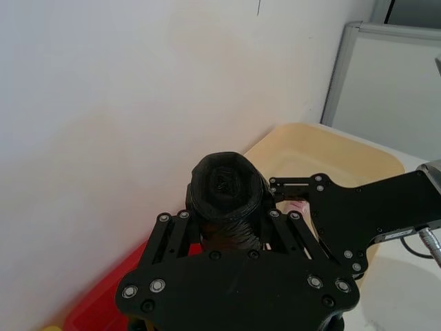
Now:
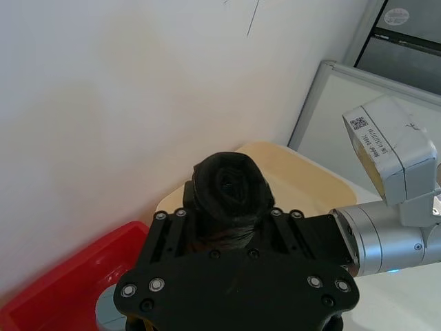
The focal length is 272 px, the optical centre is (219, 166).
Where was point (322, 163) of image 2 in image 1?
[361, 134]
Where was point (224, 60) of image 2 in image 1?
[237, 46]
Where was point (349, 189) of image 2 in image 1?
[394, 160]
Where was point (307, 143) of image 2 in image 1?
[342, 116]
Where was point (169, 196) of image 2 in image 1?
hidden
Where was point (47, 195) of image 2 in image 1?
[87, 210]
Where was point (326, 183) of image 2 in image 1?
[367, 156]
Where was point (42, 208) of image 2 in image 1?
[84, 223]
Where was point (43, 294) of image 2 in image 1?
[99, 301]
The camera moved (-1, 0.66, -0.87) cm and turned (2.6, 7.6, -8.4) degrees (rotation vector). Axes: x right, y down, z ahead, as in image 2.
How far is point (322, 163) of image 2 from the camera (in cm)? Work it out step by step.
Match in image 1: (361, 134)
Lens distortion: small
Corrected for the turn = (361, 134) rotated by (-2.6, -7.6, 8.4) degrees = (320, 165)
Disparity in x = 320 − 322 = -2 px, too small to triangulate
Depth ≈ 96.9 cm
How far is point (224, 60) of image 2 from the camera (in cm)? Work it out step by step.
Match in image 1: (237, 46)
Lens distortion: small
Corrected for the turn = (237, 46) rotated by (-2.6, -7.6, 8.4) degrees = (217, 62)
Disparity in x = 217 − 224 = -7 px, too small to triangulate
Depth ≈ 40.8 cm
